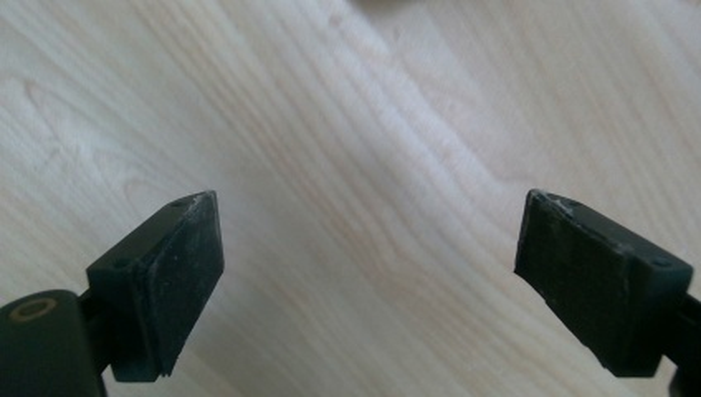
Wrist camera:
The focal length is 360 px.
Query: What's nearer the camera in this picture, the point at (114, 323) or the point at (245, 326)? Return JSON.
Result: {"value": "point at (114, 323)"}
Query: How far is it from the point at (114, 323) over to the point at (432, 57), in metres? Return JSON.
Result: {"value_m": 0.128}
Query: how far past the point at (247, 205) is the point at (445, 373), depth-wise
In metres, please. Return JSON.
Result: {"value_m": 0.032}
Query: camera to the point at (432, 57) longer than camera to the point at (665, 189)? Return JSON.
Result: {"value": false}
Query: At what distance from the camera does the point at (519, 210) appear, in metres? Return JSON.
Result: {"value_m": 0.154}
